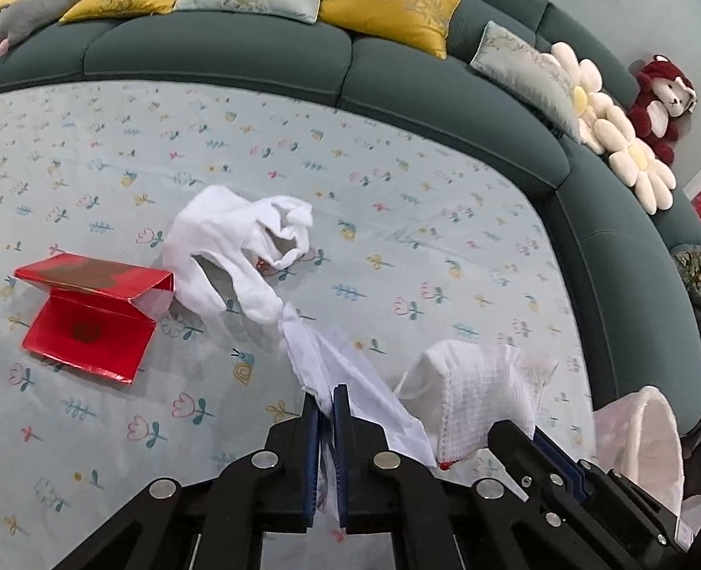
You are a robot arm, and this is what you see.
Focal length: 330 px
Q: Can you see whether pixel (185, 439) or pixel (308, 372) is farther from the camera? Answer in a sentence.
A: Given pixel (185, 439) and pixel (308, 372), the farther one from the lens is pixel (185, 439).
Q: Which one is more distant from the lens: pixel (356, 391) or pixel (431, 301)? Answer in a sentence.
A: Between pixel (431, 301) and pixel (356, 391), the one that lies farther from the camera is pixel (431, 301).
Q: What's the length of the vector from pixel (607, 325) to pixel (356, 391)? Answer in a sentence.
A: The direct distance between pixel (607, 325) and pixel (356, 391) works out to 72.7 centimeters.
Q: Which is nearest the camera out of pixel (125, 336) and pixel (255, 111)? Answer in a sentence.
A: Checking pixel (125, 336) against pixel (255, 111), the one with less depth is pixel (125, 336).
